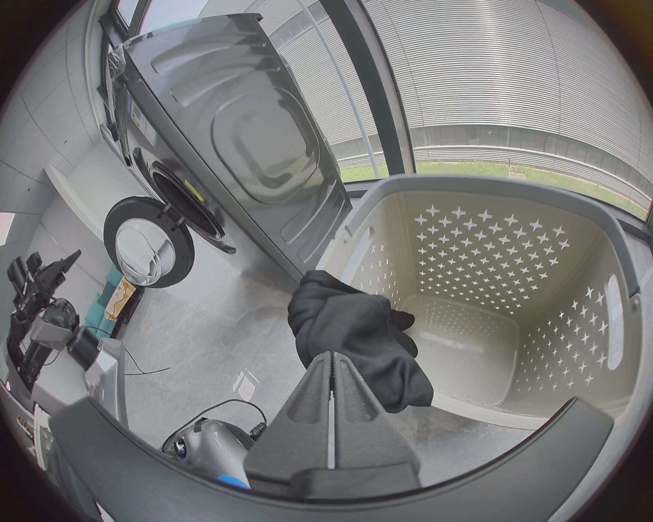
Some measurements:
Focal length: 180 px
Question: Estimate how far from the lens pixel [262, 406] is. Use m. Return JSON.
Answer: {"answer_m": 0.435}

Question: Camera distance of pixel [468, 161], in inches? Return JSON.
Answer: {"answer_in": 20.0}

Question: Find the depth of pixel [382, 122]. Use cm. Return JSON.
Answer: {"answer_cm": 47.9}

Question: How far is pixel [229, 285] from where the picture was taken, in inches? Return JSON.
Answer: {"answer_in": 35.8}

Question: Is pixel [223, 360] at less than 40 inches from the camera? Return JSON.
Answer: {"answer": true}

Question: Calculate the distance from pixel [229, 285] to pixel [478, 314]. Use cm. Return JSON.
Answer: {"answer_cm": 108.0}

